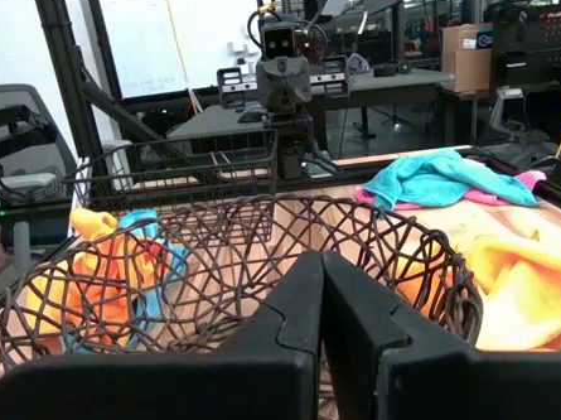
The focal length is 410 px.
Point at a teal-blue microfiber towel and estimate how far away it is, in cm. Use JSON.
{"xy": [430, 179], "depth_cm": 65.6}
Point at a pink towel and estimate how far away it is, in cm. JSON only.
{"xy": [480, 197], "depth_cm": 63.4}
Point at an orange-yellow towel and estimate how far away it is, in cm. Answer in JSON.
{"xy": [552, 290], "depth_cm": 34.0}
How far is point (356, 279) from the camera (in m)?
0.09
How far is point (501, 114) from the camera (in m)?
2.60
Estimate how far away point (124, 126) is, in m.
0.77
